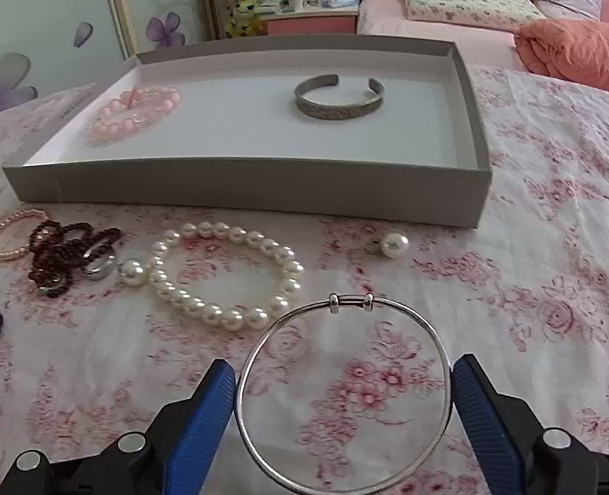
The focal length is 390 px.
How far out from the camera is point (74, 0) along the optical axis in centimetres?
99.8

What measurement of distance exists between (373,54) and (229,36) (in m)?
1.969

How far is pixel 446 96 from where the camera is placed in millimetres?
274

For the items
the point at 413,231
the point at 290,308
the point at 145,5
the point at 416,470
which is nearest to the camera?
the point at 416,470

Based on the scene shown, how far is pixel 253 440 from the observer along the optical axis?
0.122m

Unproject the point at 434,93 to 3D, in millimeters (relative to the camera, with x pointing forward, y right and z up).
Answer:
(280, 101, 124)

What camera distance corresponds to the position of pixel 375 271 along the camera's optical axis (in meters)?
0.167

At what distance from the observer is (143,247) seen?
0.195 m

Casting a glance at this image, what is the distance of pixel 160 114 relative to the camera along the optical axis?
0.968 feet

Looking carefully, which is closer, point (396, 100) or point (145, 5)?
point (396, 100)

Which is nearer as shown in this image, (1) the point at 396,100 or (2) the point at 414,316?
(2) the point at 414,316

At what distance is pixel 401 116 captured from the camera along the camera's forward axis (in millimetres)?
257

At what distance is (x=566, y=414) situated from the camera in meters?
0.109

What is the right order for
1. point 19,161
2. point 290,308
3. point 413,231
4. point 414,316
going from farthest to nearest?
point 19,161
point 413,231
point 290,308
point 414,316

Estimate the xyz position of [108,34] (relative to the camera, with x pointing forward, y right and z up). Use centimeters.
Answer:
(123.4, -80.2, 85.0)

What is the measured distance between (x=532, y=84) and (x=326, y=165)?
27.4 centimetres

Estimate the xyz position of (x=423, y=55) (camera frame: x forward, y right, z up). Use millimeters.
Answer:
(301, 101, 171)

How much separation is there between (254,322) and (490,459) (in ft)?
0.335

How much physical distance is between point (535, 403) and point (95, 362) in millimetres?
182

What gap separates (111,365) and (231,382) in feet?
0.236

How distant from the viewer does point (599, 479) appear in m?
0.050

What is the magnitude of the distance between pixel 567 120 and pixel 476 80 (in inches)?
3.71

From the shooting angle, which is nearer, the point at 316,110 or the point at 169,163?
the point at 169,163
